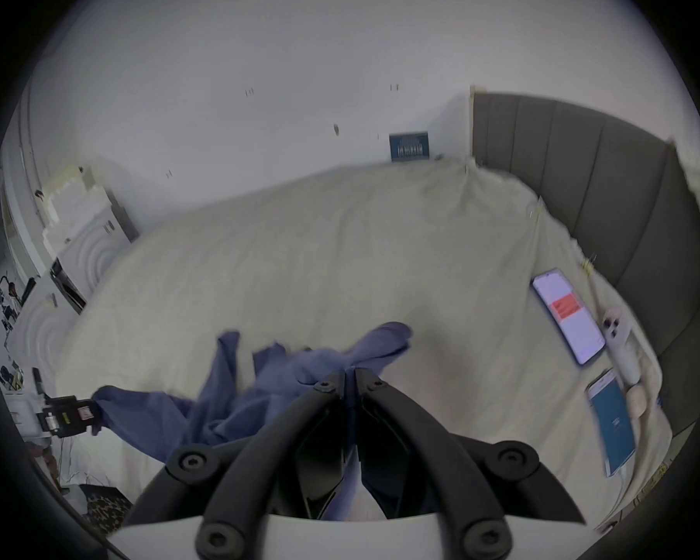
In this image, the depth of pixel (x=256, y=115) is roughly 74.9 centimeters.
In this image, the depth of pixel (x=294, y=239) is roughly 49.8 centimeters.
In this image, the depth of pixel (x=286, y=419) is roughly 6.3 centimeters.
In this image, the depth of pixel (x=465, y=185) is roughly 53.4 centimeters.
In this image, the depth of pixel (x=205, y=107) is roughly 67.7 centimeters.
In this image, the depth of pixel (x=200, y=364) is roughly 29.8 centimeters.
